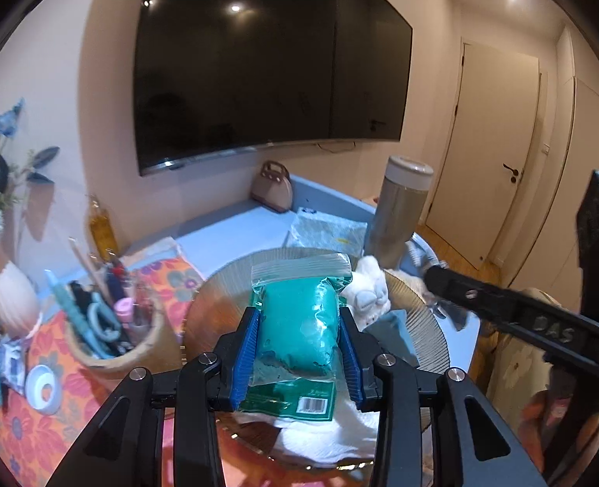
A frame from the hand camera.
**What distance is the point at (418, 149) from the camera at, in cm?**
The camera is 135.8 cm from the point at (418, 149).

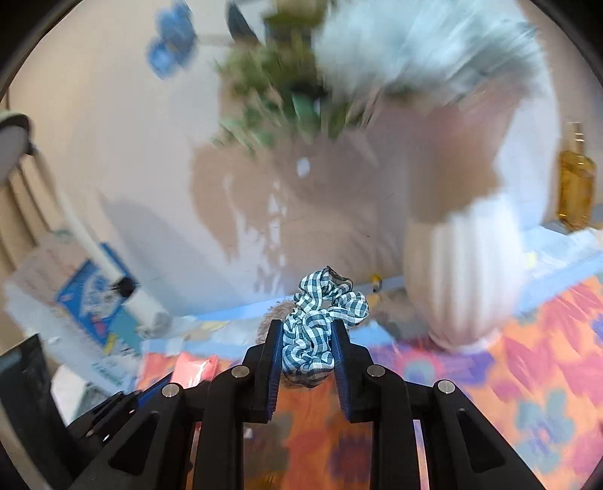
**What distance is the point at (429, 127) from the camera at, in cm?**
The camera is 7.0 cm from the point at (429, 127).

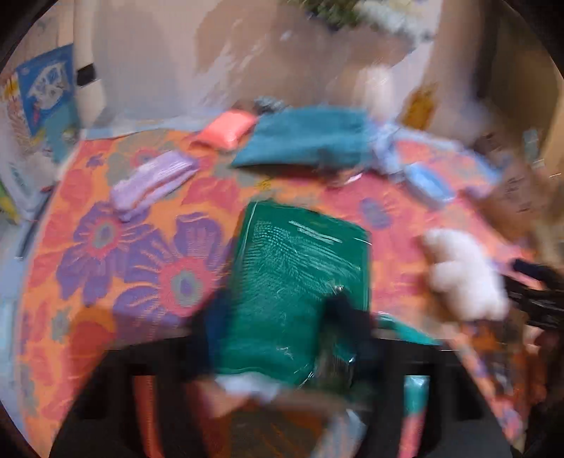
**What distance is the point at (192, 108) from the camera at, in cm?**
The camera is 30.9 cm from the point at (192, 108).

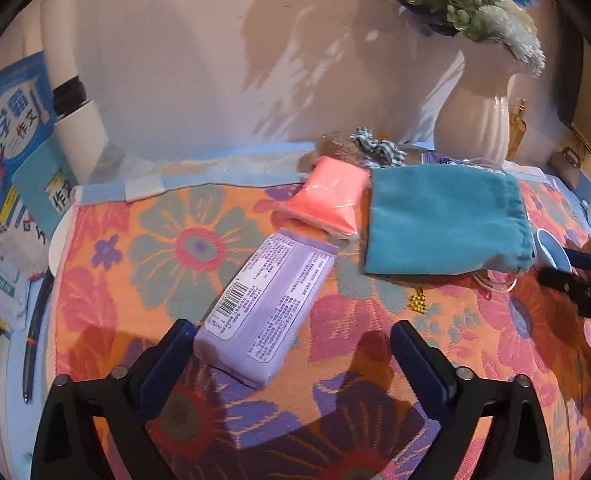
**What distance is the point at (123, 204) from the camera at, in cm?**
The camera is 15.5 cm from the point at (123, 204).

